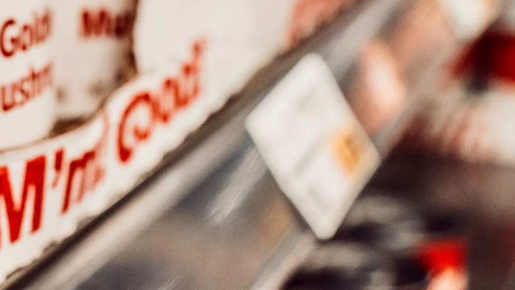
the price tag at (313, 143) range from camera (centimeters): 44.8
